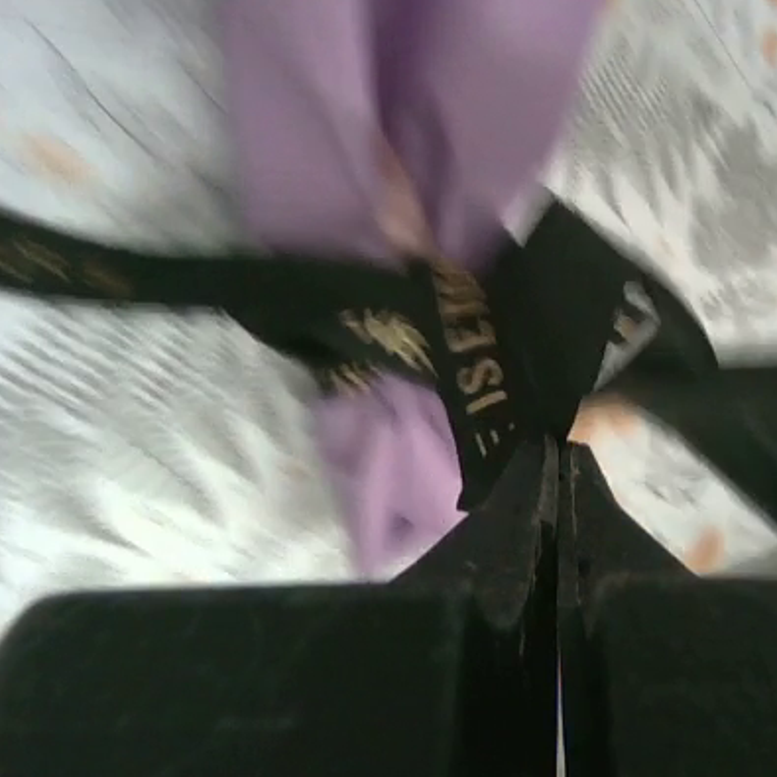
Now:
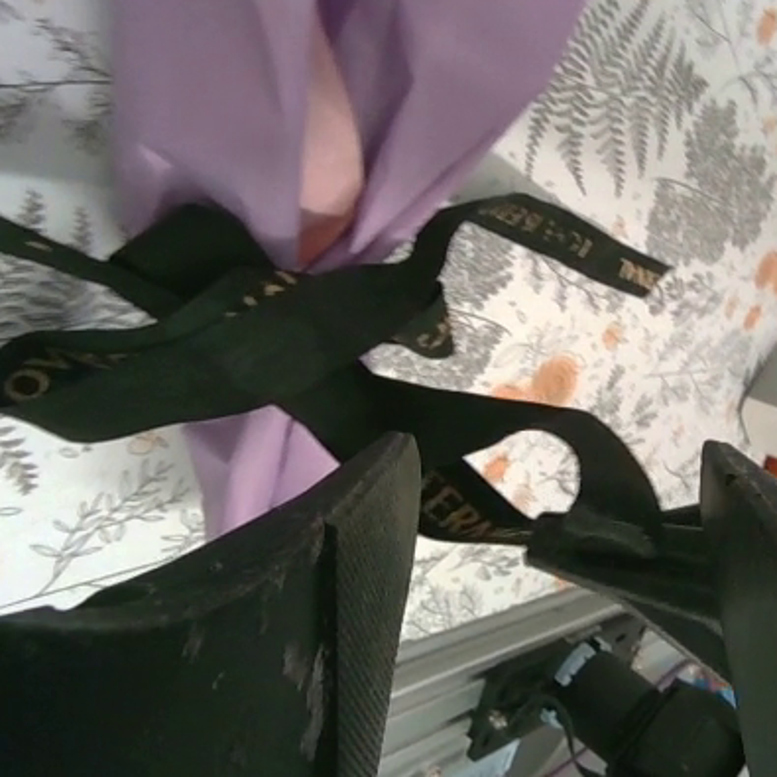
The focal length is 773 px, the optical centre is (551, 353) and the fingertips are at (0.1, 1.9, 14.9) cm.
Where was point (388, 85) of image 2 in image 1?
[434, 156]
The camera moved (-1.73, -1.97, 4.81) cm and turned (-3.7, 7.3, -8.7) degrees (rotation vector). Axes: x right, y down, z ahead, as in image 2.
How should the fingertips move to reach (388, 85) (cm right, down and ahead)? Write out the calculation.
Match in image 1: (434, 156)
Lens distortion: small
Without the rotation = (434, 156) rotated by (3.7, -7.3, 8.7) degrees = (365, 72)
Shift in x = 365 - 388 = -23 px
Pixels from centre = 365 - 551 = -186 px
Depth = (focal length * move right - pixels from centre * move ahead) / shift = (773 * (-1.73) - (-186) * 4.81) / (-23) = (-1337.29 - (-894.66)) / (-23) = -442.63 / (-23) = 19.2 cm
Right of the camera = (x - centre x) * depth / focal length = (388 - 551) * 19.2 / 773 = -4.0 cm
Down from the camera = (y - centre y) * depth / focal length = (85 - 353) * 19.2 / 773 = -6.7 cm
From the fingertips = (right, down, depth) - fingertips = (-4.0, -6.7, 19.2) - (0.1, 1.9, 14.9) = (-4.1, -8.6, 4.3) cm
Between the fingers? no
